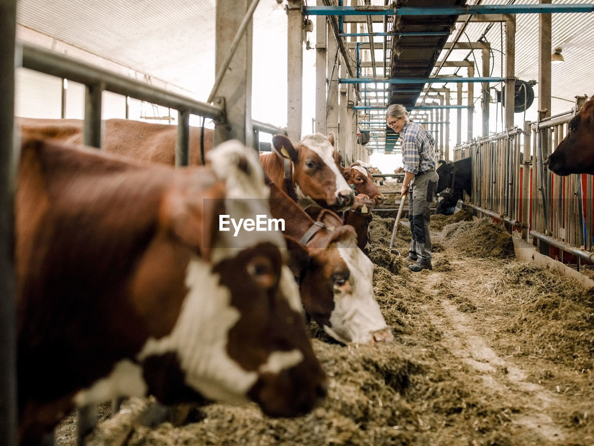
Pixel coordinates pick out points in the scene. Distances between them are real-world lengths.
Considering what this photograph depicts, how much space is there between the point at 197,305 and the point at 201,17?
18338 millimetres

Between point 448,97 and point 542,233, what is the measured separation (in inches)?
550

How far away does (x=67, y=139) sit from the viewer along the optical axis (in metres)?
3.17

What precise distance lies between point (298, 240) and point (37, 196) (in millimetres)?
2118

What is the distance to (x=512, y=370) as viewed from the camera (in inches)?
134

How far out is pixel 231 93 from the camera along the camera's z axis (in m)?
2.59

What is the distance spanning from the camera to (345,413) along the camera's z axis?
2.05 m

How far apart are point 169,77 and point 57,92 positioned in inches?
262

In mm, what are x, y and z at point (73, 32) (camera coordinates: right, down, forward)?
(-6461, -5508, 14508)

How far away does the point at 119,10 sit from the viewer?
14.7 meters

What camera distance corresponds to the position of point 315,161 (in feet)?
15.4

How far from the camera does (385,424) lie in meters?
2.14

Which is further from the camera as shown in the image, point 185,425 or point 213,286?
point 185,425

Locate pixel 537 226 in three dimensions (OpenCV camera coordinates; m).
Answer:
(3.26, 0.05, 6.72)

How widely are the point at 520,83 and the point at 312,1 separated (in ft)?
28.4

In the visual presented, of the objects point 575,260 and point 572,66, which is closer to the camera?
point 575,260

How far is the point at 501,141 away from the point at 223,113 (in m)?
7.50

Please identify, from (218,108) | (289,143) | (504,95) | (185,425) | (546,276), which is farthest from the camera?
(504,95)

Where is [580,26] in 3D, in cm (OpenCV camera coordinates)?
(921, -637, 1607)

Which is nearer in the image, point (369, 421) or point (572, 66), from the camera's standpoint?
point (369, 421)

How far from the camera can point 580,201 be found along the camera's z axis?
516 cm

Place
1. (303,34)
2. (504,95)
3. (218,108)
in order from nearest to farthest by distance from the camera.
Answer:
(218,108)
(303,34)
(504,95)

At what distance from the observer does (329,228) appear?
332cm
